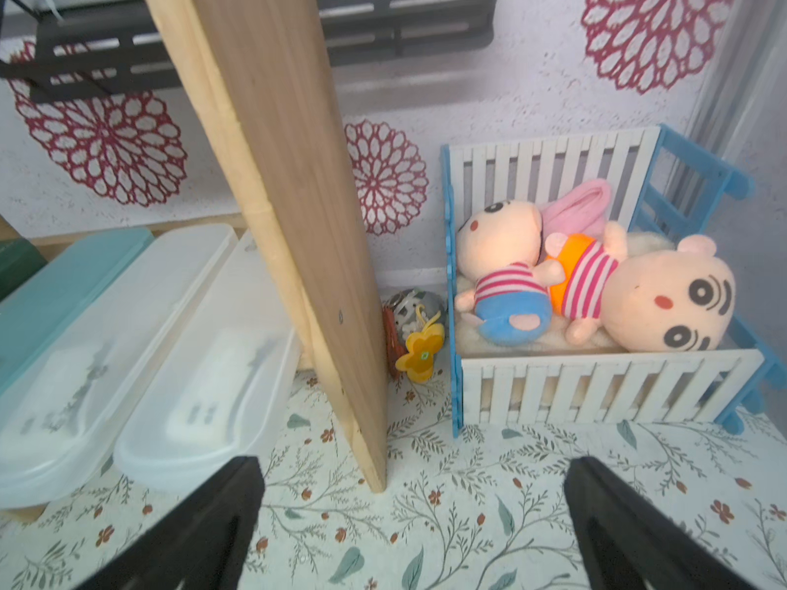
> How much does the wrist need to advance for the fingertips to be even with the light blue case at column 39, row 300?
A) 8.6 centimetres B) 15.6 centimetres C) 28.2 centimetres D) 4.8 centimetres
B
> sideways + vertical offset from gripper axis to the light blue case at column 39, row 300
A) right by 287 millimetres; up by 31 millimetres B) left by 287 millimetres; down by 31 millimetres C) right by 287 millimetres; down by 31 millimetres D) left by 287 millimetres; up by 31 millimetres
B
